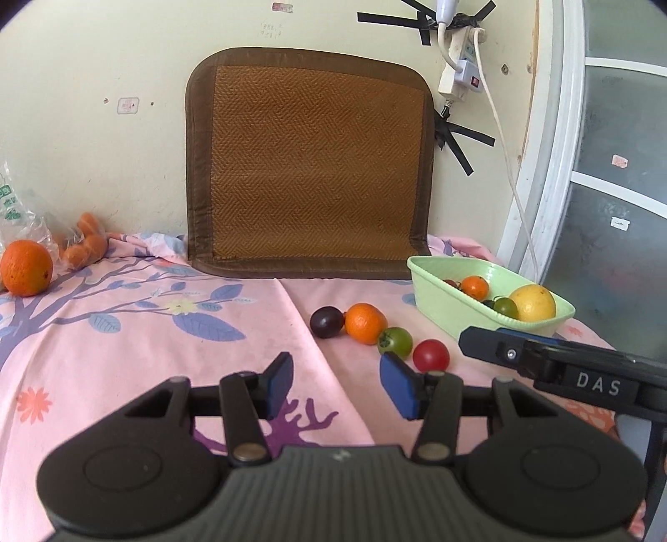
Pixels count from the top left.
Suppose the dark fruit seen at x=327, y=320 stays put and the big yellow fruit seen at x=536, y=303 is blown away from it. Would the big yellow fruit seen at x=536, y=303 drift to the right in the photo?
yes
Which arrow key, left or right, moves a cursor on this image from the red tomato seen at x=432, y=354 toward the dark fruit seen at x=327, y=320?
left
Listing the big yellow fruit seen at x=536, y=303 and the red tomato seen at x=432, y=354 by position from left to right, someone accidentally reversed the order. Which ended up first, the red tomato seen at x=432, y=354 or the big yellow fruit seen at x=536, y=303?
the big yellow fruit
